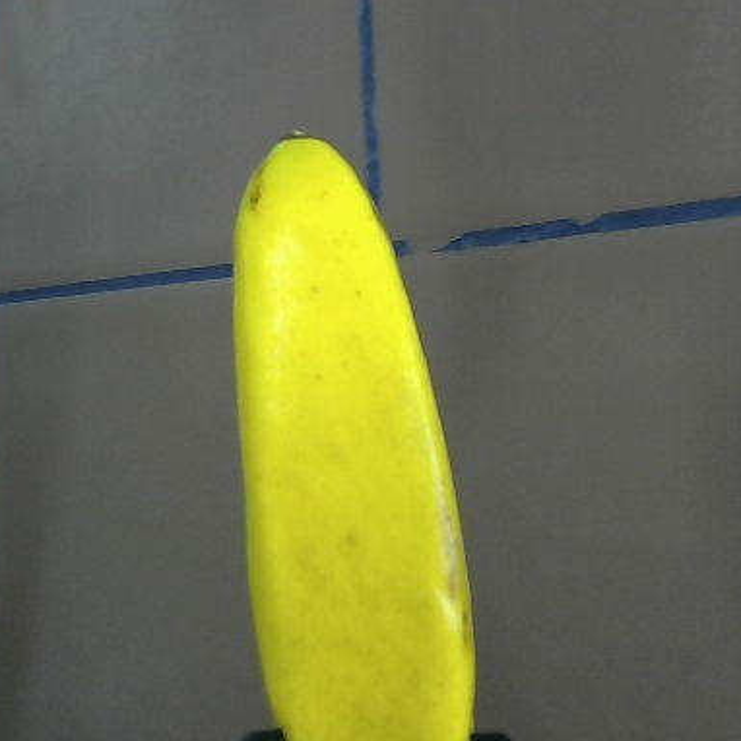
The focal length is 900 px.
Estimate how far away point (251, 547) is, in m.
0.15
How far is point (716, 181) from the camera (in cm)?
44.7
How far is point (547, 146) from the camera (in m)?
0.50
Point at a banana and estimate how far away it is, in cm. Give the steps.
Pixel: (359, 586)
Edges: (244, 463), (445, 447)
Size in the image = √((445 - 244)² + (463 - 447)²) = 202 px
Real size ≈ 3.4 cm
Distance from the camera = focal length · real size / size in the image = 900 · 3.4 / 202 = 15.1 cm
